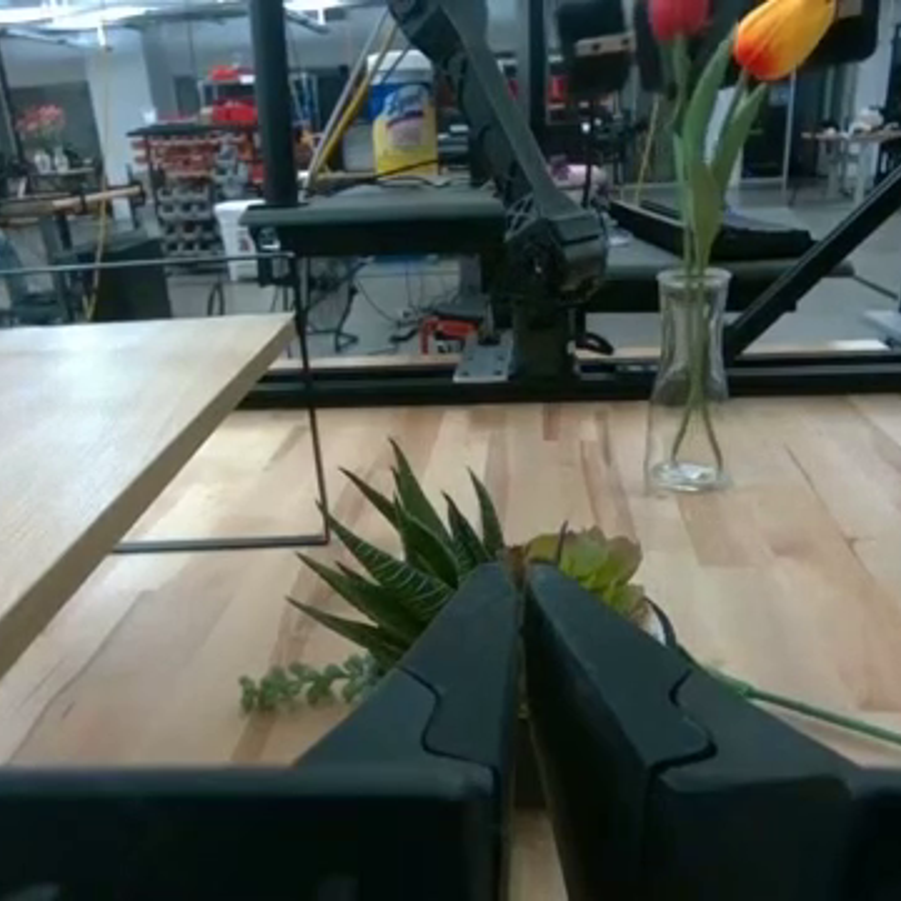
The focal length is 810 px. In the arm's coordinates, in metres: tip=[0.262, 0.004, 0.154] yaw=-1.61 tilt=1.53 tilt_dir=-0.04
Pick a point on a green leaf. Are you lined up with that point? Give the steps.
Green leaf: at (379, 604)
Spot straight below the gripper: below the image
Error right in the image ≈ -0.041 m
Error up in the image ≈ 0.164 m
Image right, in the arm's axes = (cos(yaw), sin(yaw)) = (cos(-1.61), sin(-1.61)) = (-0.039, -0.999)
Image up, in the arm's axes = (-sin(yaw), cos(yaw)) = (0.999, -0.039)
Move = error right · image right + error up · image up = -0.041 · (-0.039, -0.999) + 0.164 · (0.999, -0.039) = (0.165, 0.035) m
Goal = tip + move = (0.262, 0.004) + (0.165, 0.035) = (0.427, 0.039) m
Distance to move = √(0.165² + 0.035²) = 0.169 m
Lined up (within 0.02 m)? 0.169 ≥ 0.02, so no
